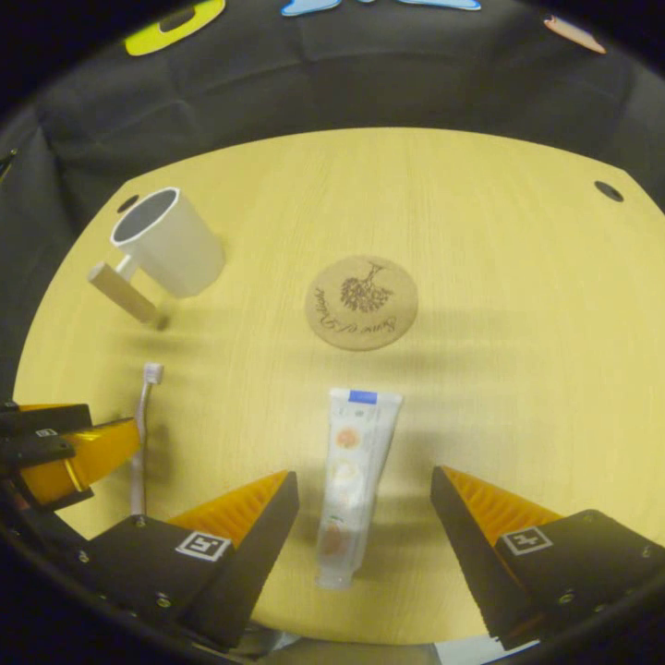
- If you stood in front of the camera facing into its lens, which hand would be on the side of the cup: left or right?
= right
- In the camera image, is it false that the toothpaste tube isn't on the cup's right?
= yes
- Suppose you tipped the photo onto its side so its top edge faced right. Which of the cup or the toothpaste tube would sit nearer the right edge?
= the cup
